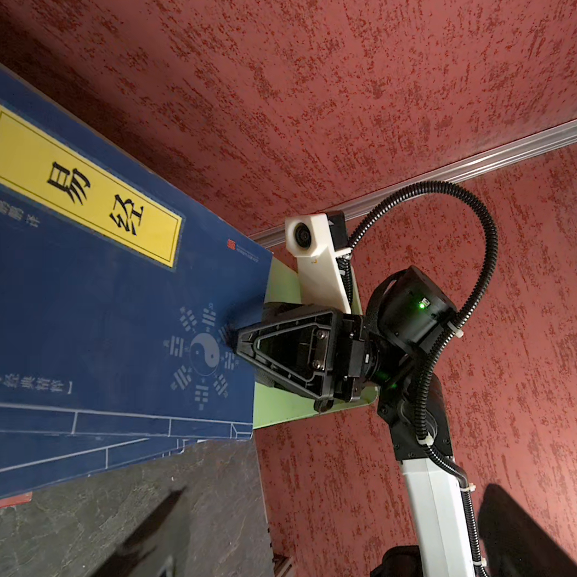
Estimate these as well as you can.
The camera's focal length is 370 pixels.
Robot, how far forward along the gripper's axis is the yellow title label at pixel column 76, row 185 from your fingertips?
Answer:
Looks like 109 mm.
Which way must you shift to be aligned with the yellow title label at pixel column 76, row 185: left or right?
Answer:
Left, judging by the image.
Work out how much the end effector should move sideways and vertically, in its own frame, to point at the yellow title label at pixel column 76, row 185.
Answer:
It's 118 mm to the left and 54 mm up in the gripper's frame.
